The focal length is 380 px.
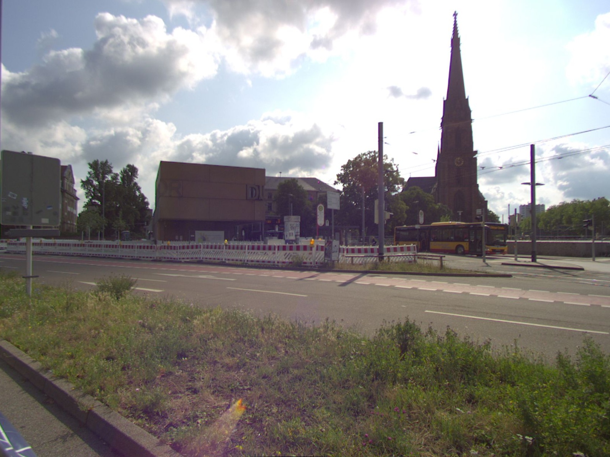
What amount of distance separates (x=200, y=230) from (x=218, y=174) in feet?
19.4

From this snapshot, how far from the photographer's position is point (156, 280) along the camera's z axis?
13882 millimetres

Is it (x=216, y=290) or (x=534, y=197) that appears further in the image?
(x=534, y=197)

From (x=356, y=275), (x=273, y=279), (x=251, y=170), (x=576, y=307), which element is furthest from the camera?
(x=251, y=170)

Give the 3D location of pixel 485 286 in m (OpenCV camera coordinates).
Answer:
(5.58, 1.75, 11.94)

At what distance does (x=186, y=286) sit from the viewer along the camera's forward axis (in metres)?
12.1

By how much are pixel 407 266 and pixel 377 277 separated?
3129 millimetres

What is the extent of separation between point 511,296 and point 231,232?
98.6 feet

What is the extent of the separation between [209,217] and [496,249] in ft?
77.3

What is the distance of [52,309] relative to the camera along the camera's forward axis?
719 cm

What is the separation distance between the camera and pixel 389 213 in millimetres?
22284

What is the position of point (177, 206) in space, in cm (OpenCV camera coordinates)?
(-1071, -179, 3143)

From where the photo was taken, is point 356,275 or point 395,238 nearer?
point 356,275

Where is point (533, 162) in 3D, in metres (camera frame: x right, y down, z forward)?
(14.13, -4.00, 23.97)

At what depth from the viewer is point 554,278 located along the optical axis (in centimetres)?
1544

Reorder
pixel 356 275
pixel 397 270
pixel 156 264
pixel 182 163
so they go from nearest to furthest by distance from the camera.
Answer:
pixel 356 275
pixel 397 270
pixel 156 264
pixel 182 163

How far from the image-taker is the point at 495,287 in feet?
38.8

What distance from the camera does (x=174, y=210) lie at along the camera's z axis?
1234 inches

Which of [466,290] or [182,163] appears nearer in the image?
[466,290]

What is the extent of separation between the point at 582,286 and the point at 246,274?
1190cm

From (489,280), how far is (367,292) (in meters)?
6.01

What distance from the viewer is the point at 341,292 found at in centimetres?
1050

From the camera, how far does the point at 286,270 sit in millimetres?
17321
